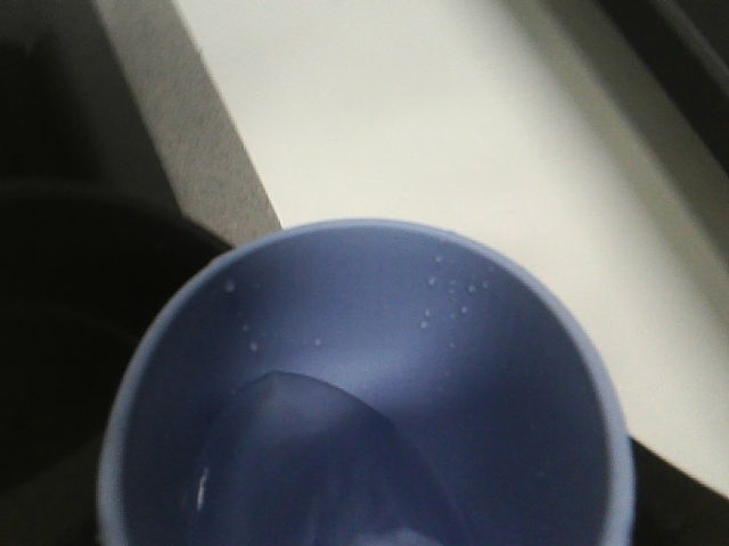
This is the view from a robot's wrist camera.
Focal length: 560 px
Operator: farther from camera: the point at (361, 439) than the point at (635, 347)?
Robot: nope
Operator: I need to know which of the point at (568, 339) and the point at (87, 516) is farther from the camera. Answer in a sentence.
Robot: The point at (568, 339) sits farther back.
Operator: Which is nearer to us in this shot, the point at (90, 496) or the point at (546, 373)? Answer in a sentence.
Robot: The point at (90, 496) is in front.
